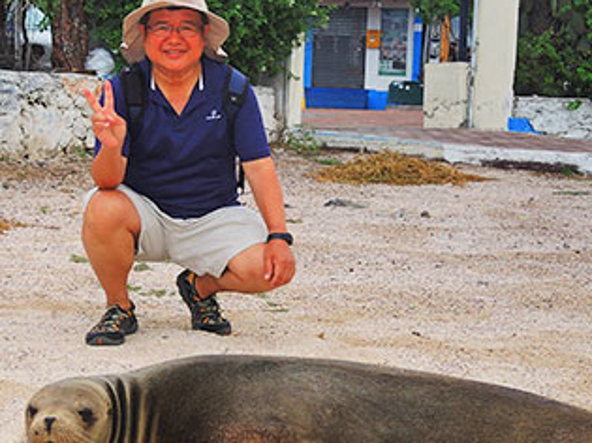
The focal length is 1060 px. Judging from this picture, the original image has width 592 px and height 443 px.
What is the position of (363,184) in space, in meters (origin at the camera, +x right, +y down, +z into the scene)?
(0.61, -0.33, 9.65)

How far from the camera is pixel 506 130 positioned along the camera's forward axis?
15011mm

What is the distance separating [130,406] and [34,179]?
21.3 ft

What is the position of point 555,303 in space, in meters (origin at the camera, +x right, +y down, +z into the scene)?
(1.21, 0.38, 4.97)

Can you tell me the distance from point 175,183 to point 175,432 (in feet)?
4.74

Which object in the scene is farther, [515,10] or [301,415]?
[515,10]

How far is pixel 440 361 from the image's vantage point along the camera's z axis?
3.70 meters

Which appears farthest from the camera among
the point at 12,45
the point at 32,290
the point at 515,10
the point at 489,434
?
the point at 515,10

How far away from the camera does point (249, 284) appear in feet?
12.6

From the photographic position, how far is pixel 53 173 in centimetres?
926

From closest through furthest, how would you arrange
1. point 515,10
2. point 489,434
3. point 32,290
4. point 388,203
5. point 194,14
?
point 489,434, point 194,14, point 32,290, point 388,203, point 515,10

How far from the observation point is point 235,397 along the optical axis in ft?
8.68

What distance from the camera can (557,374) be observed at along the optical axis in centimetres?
359

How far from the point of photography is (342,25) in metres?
33.6

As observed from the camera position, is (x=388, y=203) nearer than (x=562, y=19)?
Yes

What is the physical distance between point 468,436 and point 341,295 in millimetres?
2488

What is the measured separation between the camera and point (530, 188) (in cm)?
986

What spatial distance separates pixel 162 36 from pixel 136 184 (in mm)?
559

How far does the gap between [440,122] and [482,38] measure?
4.49ft

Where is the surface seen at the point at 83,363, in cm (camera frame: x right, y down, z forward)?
(-70, 47, 346)

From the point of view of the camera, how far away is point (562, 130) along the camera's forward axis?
51.8ft

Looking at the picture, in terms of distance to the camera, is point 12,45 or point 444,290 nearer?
point 444,290

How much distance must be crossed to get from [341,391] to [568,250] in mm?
4287
